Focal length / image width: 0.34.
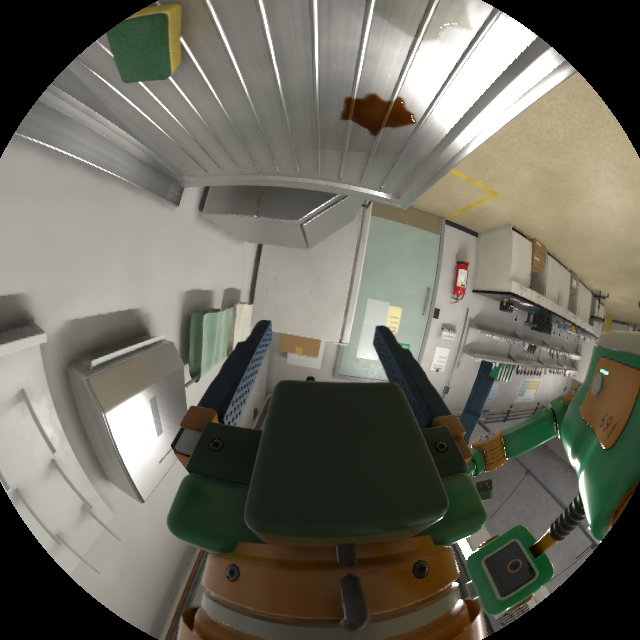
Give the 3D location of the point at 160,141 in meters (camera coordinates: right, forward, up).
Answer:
(-0.297, 0.222, 0.332)

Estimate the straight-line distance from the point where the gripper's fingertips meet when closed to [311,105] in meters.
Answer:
0.29

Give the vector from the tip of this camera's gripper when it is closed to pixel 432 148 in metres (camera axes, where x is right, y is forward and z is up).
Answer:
(0.162, 0.047, 0.261)

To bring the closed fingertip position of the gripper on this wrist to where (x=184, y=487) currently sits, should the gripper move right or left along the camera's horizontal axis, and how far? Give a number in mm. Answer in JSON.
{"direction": "left", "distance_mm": 36}

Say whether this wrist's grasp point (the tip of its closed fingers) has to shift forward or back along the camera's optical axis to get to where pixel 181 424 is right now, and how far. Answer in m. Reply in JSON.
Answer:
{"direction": "back", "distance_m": 0.106}

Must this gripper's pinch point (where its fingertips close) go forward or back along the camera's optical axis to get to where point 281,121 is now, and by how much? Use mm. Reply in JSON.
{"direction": "forward", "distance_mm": 49}

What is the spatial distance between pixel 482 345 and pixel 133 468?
10.860 ft

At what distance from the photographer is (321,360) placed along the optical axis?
7.221 ft

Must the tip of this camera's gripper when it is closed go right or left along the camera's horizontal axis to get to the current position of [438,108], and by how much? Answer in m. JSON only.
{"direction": "right", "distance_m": 0.134}

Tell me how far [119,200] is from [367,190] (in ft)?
1.80

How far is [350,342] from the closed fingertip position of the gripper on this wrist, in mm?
2163

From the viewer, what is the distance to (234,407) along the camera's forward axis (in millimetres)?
85

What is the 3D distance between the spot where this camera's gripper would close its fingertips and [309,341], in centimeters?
131.5

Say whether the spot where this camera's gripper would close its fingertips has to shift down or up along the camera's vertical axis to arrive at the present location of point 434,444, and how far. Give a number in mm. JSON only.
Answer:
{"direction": "down", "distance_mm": 29}

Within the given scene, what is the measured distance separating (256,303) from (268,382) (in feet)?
4.54

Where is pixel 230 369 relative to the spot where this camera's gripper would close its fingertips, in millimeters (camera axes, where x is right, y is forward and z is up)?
(-48, -68, -15)

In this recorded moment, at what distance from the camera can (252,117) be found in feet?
0.67

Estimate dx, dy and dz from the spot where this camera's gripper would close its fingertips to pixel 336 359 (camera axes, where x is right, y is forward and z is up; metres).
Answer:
(0.179, 2.186, -0.426)

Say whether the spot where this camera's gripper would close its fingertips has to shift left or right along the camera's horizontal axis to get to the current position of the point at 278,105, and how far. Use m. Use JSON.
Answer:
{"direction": "left", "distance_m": 0.058}

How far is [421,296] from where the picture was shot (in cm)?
221.5
